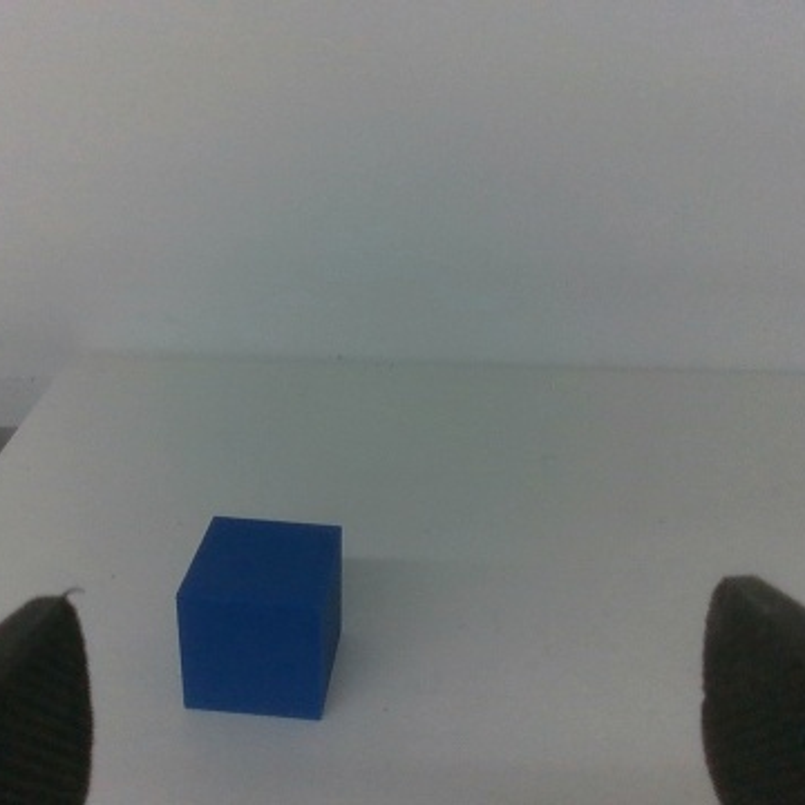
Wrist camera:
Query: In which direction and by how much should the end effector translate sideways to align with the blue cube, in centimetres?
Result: Left: 3.9 centimetres.
